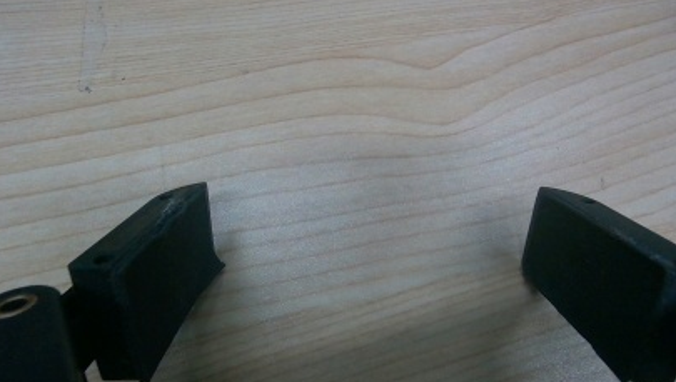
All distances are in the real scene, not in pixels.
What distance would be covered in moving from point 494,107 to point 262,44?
87 millimetres

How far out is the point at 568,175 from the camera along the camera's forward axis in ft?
0.37

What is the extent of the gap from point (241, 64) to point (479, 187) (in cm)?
9.3

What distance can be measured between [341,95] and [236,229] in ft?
0.19

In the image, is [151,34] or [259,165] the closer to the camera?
[259,165]

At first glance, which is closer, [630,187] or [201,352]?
[201,352]

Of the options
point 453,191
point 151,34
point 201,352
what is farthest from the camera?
point 151,34

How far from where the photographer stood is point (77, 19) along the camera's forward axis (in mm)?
142

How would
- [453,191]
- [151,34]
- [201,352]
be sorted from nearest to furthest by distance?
[201,352]
[453,191]
[151,34]

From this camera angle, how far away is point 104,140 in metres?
0.12

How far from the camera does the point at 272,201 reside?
0.11 m

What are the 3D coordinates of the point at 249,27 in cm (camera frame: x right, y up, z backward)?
(-3.4, 6.4, -14.0)

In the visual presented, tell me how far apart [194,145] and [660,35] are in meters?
0.18

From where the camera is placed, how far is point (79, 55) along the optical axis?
0.13 m

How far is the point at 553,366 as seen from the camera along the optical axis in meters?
0.09

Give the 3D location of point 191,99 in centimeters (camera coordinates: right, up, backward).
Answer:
(-5.1, 3.2, -12.4)

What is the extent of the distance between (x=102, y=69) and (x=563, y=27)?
175mm

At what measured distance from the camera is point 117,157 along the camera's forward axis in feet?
0.37

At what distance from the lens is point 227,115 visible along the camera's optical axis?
121 millimetres

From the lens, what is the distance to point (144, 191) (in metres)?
0.11

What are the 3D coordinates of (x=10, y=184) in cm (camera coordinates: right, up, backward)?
(-10.0, 0.2, -11.0)

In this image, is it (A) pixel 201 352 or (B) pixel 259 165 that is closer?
(A) pixel 201 352

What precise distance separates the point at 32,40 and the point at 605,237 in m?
0.19
